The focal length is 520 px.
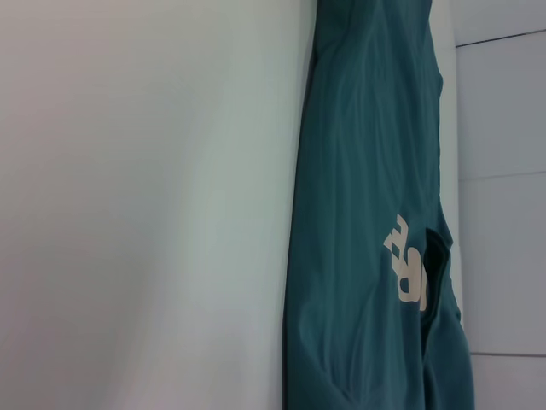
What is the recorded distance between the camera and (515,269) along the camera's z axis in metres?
1.010

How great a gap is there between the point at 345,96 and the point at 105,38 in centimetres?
16.0

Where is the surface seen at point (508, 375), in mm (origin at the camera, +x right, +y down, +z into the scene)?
(425, 294, 924)

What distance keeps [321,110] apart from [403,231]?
0.210m

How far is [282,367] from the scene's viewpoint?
0.686 feet

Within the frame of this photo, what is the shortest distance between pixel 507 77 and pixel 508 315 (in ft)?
1.907

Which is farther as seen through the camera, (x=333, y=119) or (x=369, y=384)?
(x=369, y=384)

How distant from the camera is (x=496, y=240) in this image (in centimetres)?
105.3

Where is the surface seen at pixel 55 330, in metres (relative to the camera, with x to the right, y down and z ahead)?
(-0.044, 0.025, 0.109)

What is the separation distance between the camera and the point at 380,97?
387mm

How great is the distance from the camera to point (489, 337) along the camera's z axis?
0.968 metres

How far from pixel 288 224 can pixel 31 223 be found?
13.2 cm

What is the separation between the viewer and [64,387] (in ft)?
0.360

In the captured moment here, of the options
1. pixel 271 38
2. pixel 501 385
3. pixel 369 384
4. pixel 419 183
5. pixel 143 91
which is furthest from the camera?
pixel 501 385

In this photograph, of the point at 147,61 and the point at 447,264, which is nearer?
the point at 147,61

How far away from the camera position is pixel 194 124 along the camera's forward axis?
6.30 inches

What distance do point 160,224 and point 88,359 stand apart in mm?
40

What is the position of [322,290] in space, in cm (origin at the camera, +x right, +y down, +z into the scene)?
(2.5, 3.7, 23.1)

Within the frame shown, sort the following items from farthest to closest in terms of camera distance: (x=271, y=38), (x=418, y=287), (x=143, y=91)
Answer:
(x=418, y=287)
(x=271, y=38)
(x=143, y=91)

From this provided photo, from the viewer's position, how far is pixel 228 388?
169 millimetres

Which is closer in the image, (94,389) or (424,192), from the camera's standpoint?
(94,389)

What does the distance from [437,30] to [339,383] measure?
30.94 inches

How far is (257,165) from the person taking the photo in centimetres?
19.8
